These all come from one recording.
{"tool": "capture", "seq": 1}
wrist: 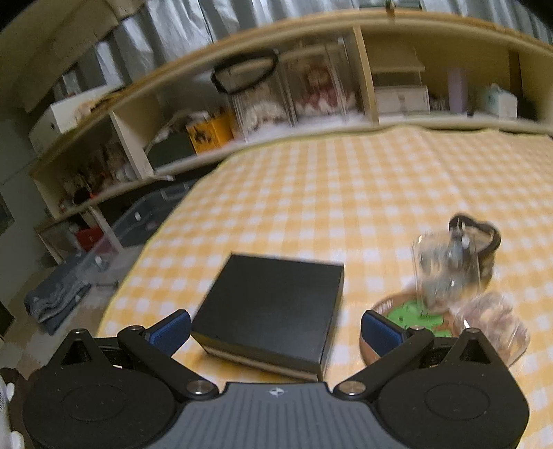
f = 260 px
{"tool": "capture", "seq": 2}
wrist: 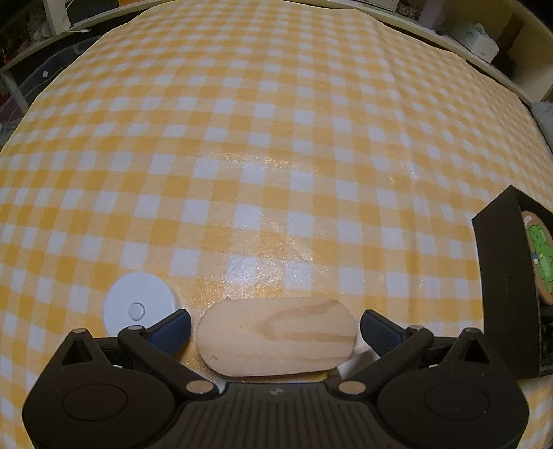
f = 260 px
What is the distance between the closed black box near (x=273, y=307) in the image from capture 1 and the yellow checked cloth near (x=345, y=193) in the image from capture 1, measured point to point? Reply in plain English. In the real scene, the closed black box near (x=273, y=307) in the image from capture 1 and the yellow checked cloth near (x=345, y=193) in the image from capture 1 are separated by 0.243 meters, point to point.
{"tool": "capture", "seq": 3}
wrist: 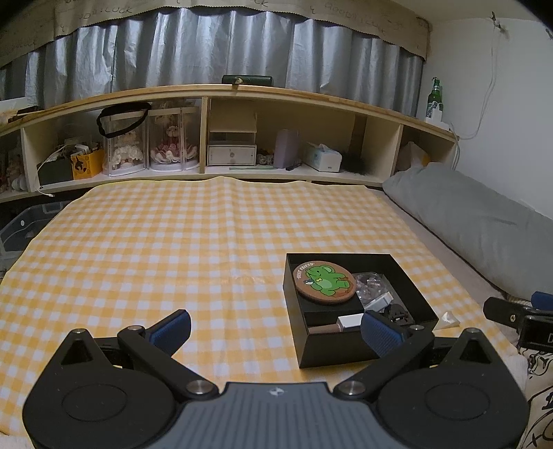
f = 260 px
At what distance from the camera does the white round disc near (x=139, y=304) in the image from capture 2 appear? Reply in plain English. From the lens, the white round disc near (x=139, y=304) in the image from capture 2 is about 0.145 meters away.
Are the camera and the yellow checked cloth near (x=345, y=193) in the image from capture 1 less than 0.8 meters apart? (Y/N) Y.
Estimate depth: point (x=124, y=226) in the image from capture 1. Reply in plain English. Seen from the camera, point (x=124, y=226) in the image from capture 1 lies at a depth of 0.668 meters.
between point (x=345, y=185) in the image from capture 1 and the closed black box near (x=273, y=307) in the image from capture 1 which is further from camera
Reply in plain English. Between the closed black box near (x=273, y=307) in the image from capture 1 and point (x=345, y=185) in the image from capture 1, the one that lies farther from the camera is point (x=345, y=185) in the image from capture 1.
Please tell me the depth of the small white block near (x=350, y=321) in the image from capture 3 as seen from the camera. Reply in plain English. The estimated depth of the small white block near (x=350, y=321) in the image from capture 3 from the camera is 0.309 meters.
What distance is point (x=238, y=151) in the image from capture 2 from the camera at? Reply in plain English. Point (x=238, y=151) in the image from capture 2 is at a depth of 0.208 meters.
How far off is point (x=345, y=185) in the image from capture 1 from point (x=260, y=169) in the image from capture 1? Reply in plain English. The straight-line distance between point (x=260, y=169) in the image from capture 1 and point (x=345, y=185) in the image from capture 1 is 0.191 meters.
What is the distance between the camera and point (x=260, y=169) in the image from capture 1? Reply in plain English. The depth at point (x=260, y=169) in the image from capture 1 is 0.502 meters.
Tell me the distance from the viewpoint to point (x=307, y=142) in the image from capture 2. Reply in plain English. The camera sees point (x=307, y=142) in the image from capture 2 at a depth of 0.222 meters.
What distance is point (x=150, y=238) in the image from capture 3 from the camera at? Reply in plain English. The distance between the lens and point (x=150, y=238) in the image from capture 3 is 0.494 meters.
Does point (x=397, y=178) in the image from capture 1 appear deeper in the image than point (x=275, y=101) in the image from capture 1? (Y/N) N.
